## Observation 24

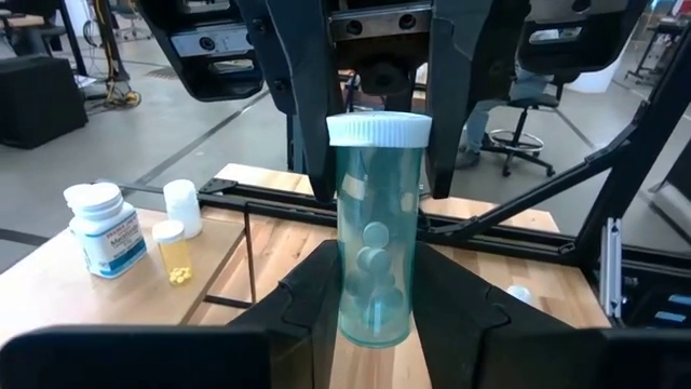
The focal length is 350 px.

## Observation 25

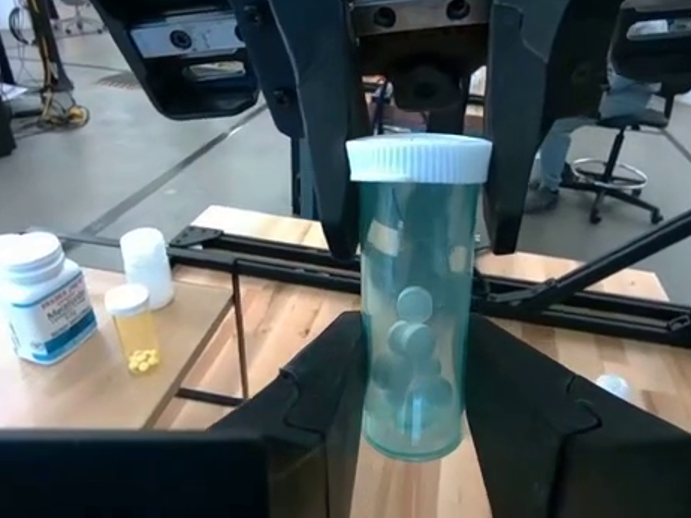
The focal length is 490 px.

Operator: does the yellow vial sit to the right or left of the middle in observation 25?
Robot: left
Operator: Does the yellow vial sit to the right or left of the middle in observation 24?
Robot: left
